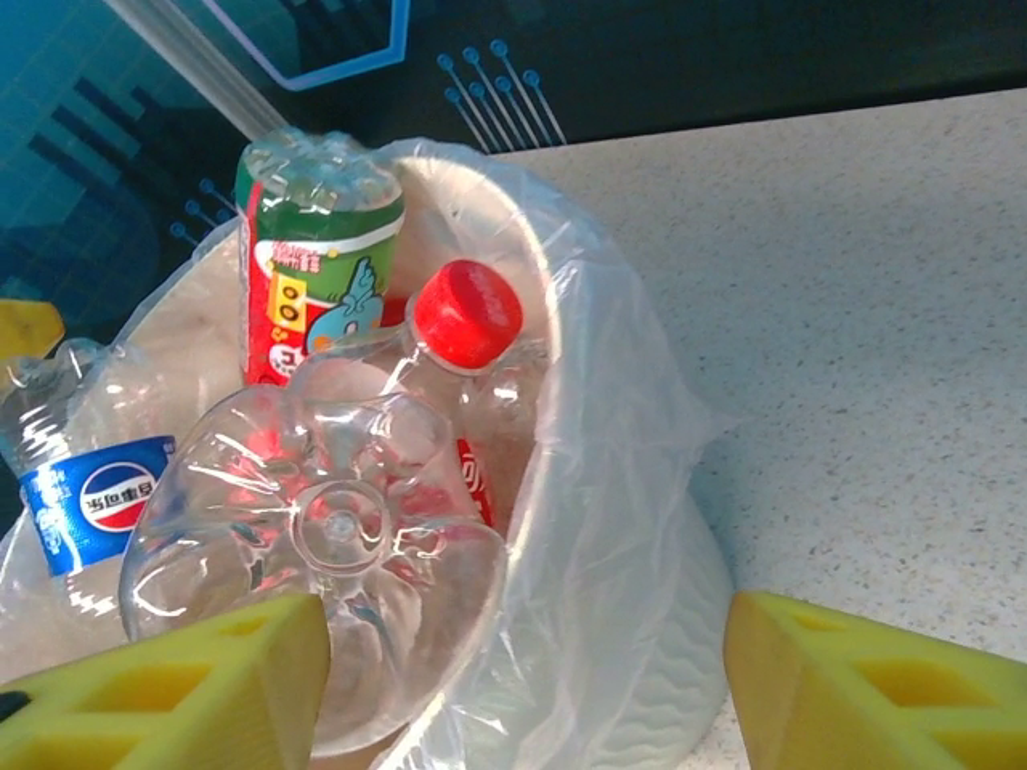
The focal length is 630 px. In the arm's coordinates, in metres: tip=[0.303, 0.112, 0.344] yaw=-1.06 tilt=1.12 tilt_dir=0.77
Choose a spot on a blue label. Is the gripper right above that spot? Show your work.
Blue label: pixel (93, 501)
Where the gripper would land: (810, 759)
Offset right in the image: about -0.210 m
Offset up in the image: about 0.078 m
Image right, in the arm's axes = (cos(yaw), sin(yaw)) = (cos(-1.06), sin(-1.06)) = (0.489, -0.872)
Image up, in the arm's axes = (-sin(yaw), cos(yaw)) = (0.872, 0.489)
Move = offset right * image right + offset up * image up = -0.210 * (0.489, -0.872) + 0.078 * (0.872, 0.489) = (-0.035, 0.221) m
Goal = tip + move = (0.303, 0.112) + (-0.035, 0.221) = (0.268, 0.333) m
Length of the move = sqrt((-0.035)^2 + 0.221^2) = 0.224 m
Lined up (within 0.02 m)? 0.224 >= 0.02, so no
